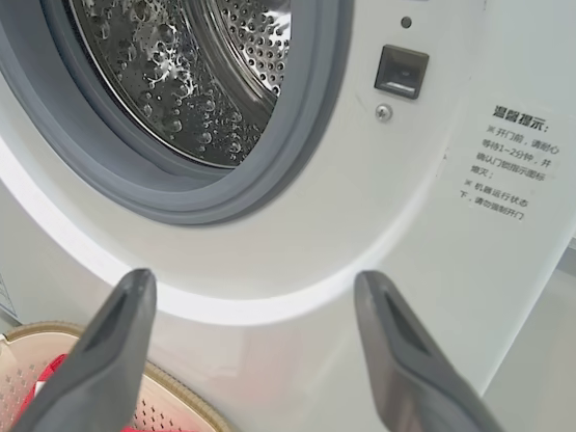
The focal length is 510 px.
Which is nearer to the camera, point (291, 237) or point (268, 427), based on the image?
point (291, 237)

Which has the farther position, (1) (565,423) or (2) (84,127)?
(1) (565,423)

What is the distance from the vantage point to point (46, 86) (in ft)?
1.359

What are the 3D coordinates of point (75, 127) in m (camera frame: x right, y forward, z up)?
(-0.180, 0.419, 0.075)

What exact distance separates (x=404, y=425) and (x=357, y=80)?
0.204 m

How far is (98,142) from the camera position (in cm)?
42.3

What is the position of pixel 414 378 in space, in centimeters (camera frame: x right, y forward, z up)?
(1.9, 7.9, -2.5)

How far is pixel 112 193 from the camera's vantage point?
0.411 m

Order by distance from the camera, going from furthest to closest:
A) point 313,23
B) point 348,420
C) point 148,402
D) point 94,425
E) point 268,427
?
1. point 148,402
2. point 268,427
3. point 348,420
4. point 313,23
5. point 94,425

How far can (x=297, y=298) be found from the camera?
338 mm

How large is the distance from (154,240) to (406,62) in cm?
25.2

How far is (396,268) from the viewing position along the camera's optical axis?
10.77 inches

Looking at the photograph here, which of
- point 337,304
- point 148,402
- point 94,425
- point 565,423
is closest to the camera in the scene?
point 94,425

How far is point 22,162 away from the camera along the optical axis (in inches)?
18.18

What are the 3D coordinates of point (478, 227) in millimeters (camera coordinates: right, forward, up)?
(85, 241, -6)

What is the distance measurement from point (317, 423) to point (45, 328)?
288 millimetres

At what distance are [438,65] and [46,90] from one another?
0.324 metres

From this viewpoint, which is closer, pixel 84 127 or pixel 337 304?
pixel 337 304

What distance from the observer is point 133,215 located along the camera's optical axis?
41.0 cm

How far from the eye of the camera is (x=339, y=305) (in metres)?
0.306

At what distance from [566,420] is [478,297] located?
0.530m

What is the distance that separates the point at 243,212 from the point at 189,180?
6.6cm

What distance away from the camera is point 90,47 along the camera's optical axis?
46.2 cm
